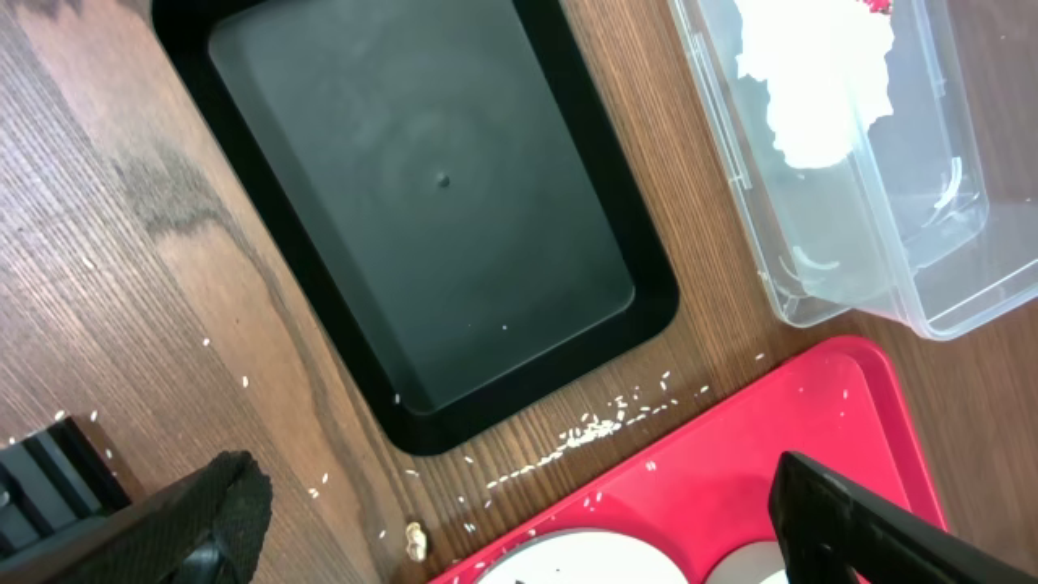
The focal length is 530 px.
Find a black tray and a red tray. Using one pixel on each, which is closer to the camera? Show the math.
Black tray: at (406, 112), depth ≈ 30.2 cm
Red tray: at (683, 500), depth ≈ 37.4 cm
Comparison: 30.2 < 37.4
Answer: black tray
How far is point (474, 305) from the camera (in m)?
0.325
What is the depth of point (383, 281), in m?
0.311
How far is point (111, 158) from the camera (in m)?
0.276
